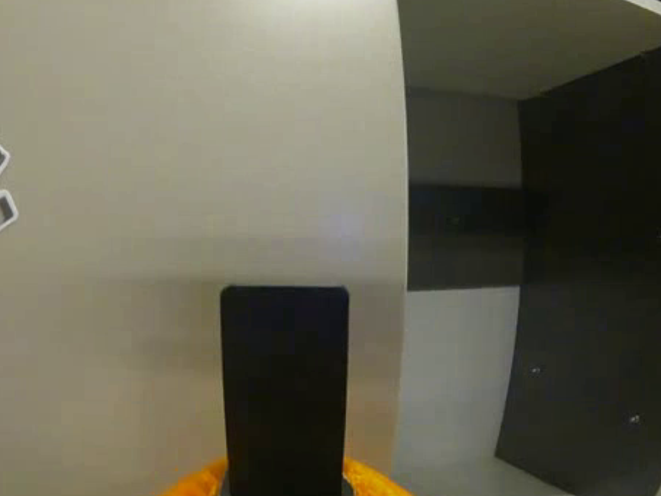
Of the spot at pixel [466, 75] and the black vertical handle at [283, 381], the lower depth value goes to the black vertical handle at [283, 381].
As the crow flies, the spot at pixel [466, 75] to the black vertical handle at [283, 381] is 15 in.
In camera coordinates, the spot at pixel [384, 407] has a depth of 6 in.
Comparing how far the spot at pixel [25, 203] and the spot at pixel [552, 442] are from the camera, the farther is the spot at pixel [552, 442].
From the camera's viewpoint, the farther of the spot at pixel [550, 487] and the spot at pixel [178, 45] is the spot at pixel [550, 487].
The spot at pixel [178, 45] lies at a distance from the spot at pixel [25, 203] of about 3 in.
